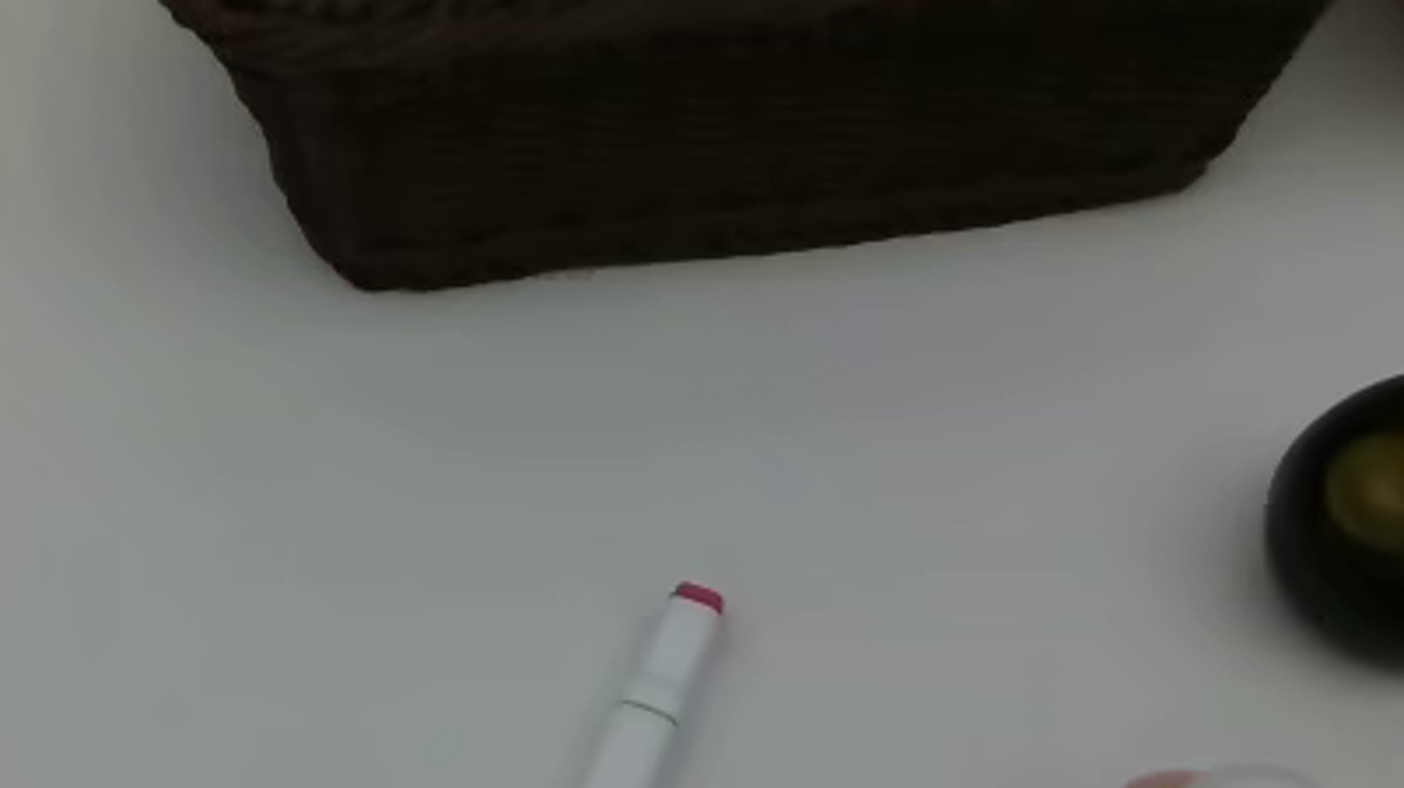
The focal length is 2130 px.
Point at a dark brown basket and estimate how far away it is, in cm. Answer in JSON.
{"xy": [484, 40], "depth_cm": 44.9}
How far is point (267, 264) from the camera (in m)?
0.55
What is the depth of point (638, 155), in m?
0.50
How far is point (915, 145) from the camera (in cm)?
51.5
